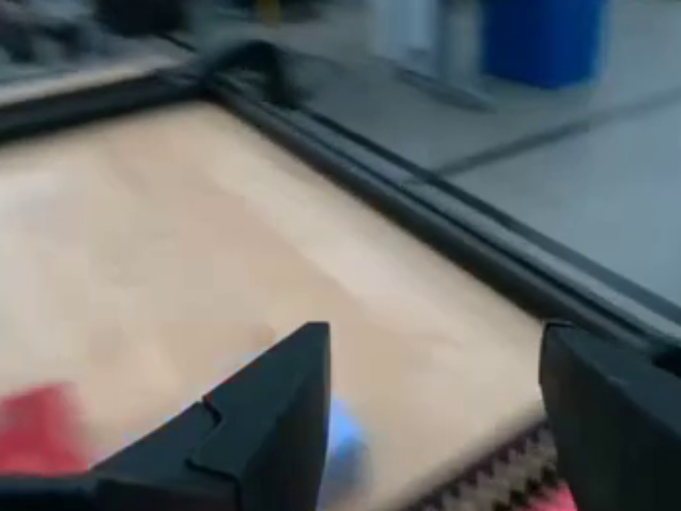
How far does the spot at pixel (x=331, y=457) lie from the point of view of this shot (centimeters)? Depth: 23.5 centimeters.
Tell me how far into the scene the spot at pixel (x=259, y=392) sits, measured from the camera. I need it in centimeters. Close to 7.7 centimeters.
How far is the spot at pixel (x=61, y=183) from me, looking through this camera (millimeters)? Estimated at 490 millimeters.
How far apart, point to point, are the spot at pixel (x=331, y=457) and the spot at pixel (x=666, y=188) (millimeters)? Around 2211 millimeters, point to point.
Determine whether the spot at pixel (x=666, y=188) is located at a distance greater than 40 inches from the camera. Yes
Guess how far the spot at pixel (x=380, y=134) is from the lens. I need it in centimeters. Around 261.5 centimeters.
